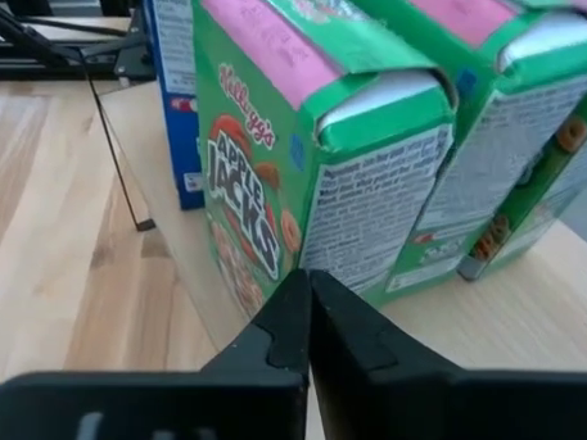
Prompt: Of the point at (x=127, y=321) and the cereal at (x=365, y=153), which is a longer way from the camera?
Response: The point at (x=127, y=321) is further away.

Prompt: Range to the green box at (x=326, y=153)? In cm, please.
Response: The depth is 8.4 centimetres.

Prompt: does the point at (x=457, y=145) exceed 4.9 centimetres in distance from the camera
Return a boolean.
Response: True

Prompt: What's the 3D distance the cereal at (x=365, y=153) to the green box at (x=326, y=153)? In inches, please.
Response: Just about 0.4 inches.

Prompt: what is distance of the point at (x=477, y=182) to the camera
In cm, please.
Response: It's 13.4 centimetres away.

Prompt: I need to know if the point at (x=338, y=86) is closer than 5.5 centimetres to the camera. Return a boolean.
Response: False

